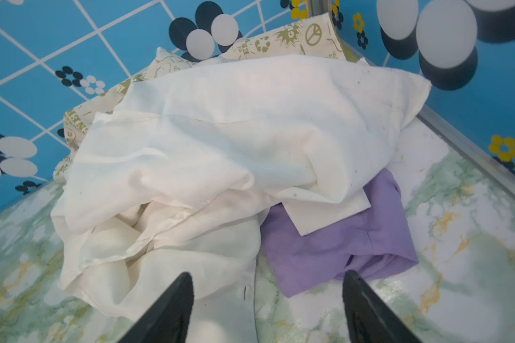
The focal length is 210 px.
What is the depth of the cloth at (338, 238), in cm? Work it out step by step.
Actual size ≈ 14.1 cm
Opposite edges: (270, 261), (405, 216)
Apparent size = √((405 - 270)² + (261 - 216)²) = 142 px
Depth = focal length × actual size / apparent size = 210 × 14.1 / 142 = 20.9 cm
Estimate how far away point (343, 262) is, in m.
0.20
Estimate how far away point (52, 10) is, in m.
0.33
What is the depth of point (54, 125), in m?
0.44
